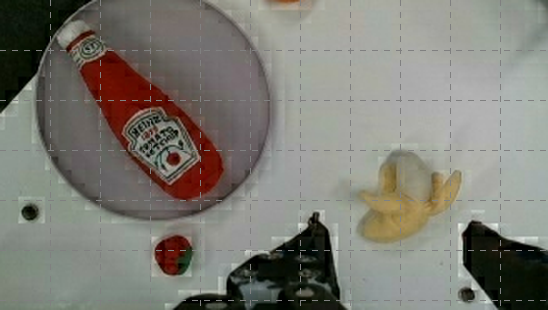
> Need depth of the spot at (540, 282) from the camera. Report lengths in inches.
5.1 inches.
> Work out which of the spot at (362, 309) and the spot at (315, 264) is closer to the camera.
The spot at (315, 264).
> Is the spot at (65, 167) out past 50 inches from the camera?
Nope.
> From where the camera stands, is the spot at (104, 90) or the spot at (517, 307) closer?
The spot at (517, 307).
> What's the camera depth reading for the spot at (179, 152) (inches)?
19.9 inches.
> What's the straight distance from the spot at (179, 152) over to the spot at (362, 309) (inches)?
10.2 inches.
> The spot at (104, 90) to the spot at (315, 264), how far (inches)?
17.2 inches.
